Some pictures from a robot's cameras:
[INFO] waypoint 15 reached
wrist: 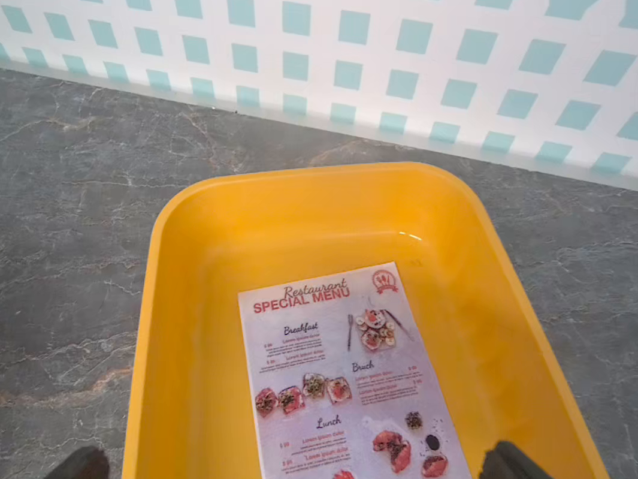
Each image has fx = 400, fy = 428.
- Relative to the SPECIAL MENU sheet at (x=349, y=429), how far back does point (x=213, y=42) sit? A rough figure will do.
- 7 in.
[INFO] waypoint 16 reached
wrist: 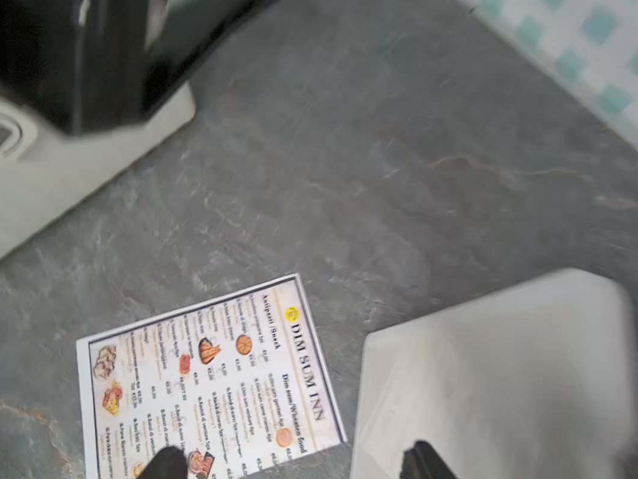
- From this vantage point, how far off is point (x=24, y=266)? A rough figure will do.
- 15 in.
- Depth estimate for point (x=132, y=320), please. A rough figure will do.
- 14 in.
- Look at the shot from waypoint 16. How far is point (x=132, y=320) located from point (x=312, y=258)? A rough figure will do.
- 7 in.
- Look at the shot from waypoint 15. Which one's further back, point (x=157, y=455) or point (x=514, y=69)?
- Point (x=514, y=69).
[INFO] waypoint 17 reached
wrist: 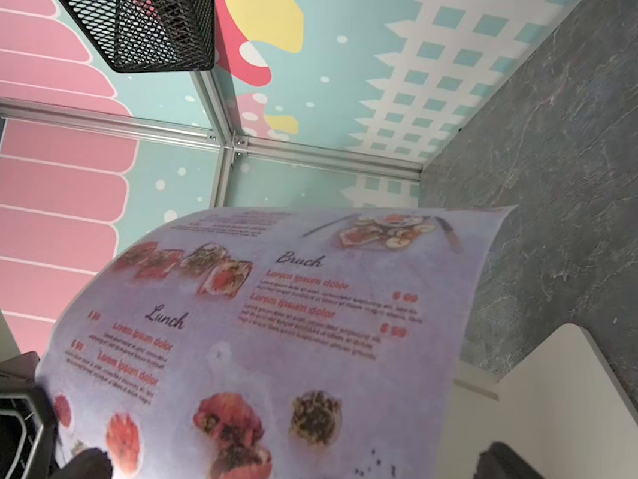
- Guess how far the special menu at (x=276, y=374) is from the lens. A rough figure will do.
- 4 in.
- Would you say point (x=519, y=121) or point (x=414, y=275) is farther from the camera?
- Point (x=519, y=121).
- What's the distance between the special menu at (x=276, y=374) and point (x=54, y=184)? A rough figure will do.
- 38 in.
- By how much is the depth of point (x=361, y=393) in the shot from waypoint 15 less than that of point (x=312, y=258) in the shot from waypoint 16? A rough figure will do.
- 3 in.
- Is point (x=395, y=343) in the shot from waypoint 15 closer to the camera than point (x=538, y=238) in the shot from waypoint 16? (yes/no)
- Yes.
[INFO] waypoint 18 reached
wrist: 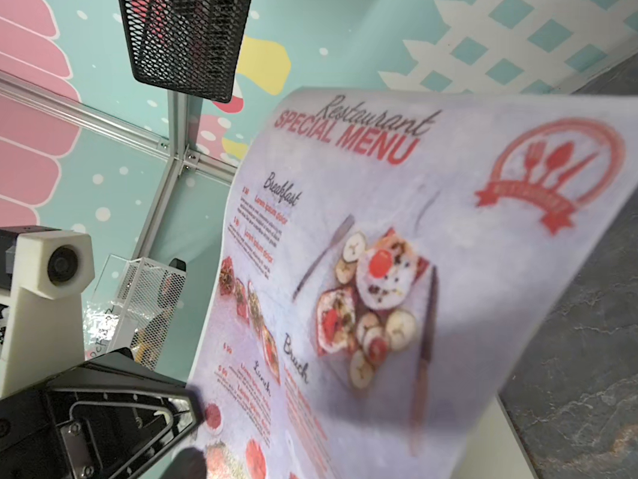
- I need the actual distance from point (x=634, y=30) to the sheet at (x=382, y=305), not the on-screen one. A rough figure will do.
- 19 in.
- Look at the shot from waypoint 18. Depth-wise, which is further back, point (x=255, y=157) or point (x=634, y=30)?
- Point (x=634, y=30).
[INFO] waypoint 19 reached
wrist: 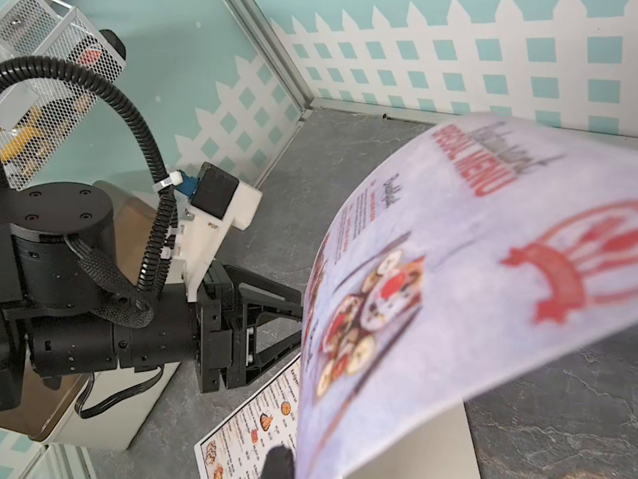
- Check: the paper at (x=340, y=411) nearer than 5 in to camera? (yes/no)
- Yes.
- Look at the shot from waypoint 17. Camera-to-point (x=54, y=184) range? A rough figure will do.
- 33 in.
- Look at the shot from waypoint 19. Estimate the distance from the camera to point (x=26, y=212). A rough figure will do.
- 9 in.
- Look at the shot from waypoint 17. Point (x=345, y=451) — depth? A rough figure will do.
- 3 in.
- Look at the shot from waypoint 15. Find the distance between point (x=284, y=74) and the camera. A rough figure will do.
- 19 in.
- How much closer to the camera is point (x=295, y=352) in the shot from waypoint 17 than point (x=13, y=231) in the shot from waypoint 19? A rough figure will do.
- 4 in.
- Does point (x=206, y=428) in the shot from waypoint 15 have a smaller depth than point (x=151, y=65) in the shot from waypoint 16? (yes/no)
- No.
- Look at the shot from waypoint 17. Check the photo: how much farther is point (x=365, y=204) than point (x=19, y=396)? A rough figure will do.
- 30 in.
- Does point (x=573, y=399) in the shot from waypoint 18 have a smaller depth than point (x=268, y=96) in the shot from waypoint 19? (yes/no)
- Yes.
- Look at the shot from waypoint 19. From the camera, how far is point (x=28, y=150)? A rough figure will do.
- 18 in.
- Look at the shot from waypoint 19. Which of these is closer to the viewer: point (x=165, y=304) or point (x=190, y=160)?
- Point (x=165, y=304).
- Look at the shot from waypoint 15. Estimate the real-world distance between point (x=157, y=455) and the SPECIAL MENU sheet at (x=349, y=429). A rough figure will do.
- 5 in.
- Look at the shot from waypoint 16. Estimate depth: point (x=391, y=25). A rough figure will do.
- 20 in.
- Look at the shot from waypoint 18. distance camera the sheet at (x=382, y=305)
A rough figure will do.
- 3 in.
